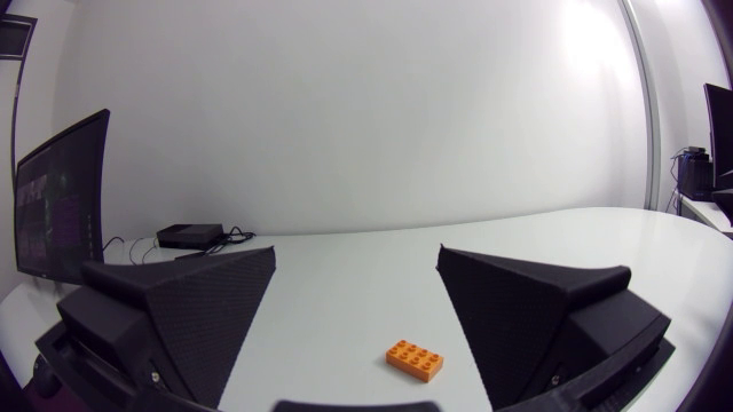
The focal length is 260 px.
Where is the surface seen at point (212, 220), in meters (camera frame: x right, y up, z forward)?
(-0.517, -0.125, 0.843)

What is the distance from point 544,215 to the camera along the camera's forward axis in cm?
70.0

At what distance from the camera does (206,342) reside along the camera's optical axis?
54mm

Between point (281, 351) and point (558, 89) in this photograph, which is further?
point (558, 89)

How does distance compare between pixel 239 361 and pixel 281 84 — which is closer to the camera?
pixel 239 361

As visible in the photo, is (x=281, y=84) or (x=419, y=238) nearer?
(x=419, y=238)

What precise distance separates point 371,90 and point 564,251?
26.71 inches

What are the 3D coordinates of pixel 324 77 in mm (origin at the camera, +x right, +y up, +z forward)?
(-89, 327, 732)

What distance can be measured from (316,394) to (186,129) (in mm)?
913

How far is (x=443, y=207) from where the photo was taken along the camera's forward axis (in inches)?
30.65

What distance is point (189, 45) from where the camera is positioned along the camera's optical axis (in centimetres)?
72.5

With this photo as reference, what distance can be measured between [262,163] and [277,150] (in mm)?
66

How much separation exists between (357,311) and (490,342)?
358mm

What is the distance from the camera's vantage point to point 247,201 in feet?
2.692

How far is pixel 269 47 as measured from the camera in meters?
0.720

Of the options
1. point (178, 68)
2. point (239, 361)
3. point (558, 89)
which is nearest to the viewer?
point (239, 361)

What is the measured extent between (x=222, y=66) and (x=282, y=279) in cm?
70.9

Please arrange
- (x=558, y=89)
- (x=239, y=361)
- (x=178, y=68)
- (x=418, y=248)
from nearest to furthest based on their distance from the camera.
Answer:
(x=239, y=361) → (x=418, y=248) → (x=558, y=89) → (x=178, y=68)

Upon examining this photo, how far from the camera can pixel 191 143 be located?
2.605 ft

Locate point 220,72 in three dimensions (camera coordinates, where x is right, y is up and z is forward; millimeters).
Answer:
(-456, 386, 742)

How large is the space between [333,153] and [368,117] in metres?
0.150

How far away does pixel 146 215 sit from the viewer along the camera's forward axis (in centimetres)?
86.1

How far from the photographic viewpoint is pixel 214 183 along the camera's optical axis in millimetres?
817
